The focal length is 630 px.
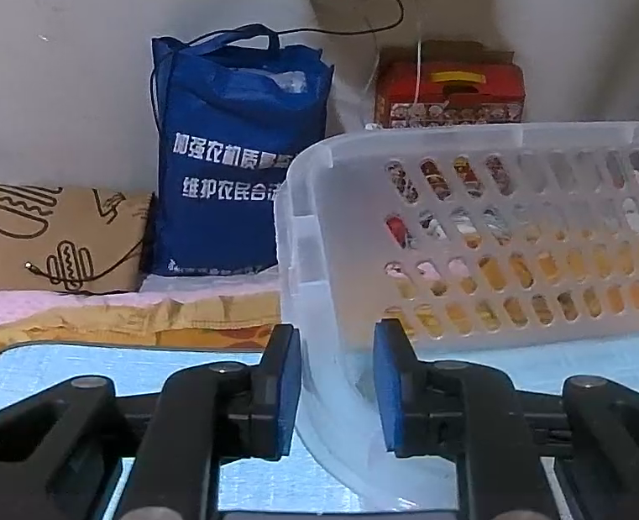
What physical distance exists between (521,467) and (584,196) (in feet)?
0.81

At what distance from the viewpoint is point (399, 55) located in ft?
3.28

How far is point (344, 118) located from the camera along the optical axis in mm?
1040

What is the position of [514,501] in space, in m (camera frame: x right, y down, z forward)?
(0.022, 0.029, 0.067)

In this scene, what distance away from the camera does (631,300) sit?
31.0 cm

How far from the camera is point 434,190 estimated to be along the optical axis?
11.08 inches

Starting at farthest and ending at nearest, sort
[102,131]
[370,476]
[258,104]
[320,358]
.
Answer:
[102,131], [258,104], [320,358], [370,476]

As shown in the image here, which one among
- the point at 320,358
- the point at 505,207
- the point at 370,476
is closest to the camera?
the point at 370,476

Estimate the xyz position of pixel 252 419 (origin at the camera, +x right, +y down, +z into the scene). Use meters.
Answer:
(-0.011, 0.026, 0.099)

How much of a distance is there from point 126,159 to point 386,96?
0.44 metres

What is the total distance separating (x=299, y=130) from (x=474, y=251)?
610mm

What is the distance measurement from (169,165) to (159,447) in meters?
0.83

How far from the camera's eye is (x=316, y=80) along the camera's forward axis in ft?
2.86

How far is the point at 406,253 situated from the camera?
0.946ft

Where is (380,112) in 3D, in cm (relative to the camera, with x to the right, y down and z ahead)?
(10.3, -24.8, 103.4)

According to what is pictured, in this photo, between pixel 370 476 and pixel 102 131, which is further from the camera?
pixel 102 131

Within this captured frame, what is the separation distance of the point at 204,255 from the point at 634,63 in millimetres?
917

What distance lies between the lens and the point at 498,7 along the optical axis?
0.99 meters

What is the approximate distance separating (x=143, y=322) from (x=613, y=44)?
98.9 centimetres

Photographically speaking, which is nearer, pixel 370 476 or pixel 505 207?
pixel 370 476

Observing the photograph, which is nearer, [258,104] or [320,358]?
[320,358]

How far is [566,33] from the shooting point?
1.05m

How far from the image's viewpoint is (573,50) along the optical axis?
1.07 m
